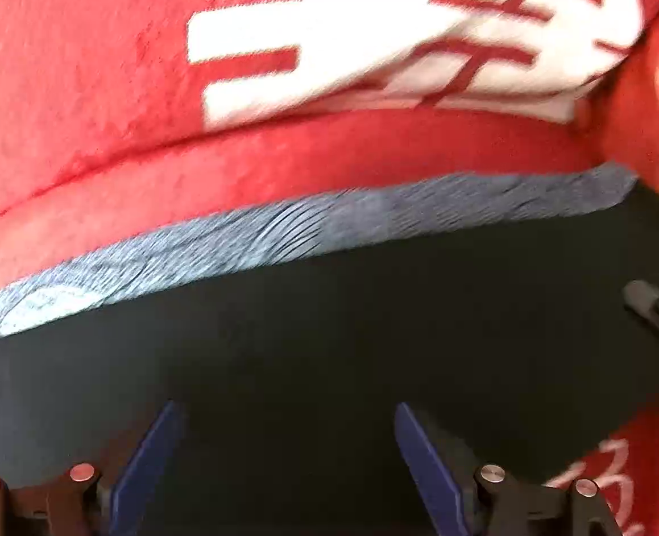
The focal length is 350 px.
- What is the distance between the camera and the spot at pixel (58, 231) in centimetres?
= 20.0
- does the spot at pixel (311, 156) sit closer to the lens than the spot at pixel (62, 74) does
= nope
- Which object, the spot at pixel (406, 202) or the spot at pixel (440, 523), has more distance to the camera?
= spot at pixel (406, 202)
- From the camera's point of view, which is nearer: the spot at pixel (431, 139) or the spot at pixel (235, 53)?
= spot at pixel (235, 53)
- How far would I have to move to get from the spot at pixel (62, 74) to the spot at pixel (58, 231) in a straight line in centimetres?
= 12.5
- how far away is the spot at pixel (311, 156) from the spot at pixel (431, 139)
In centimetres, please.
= 9.1
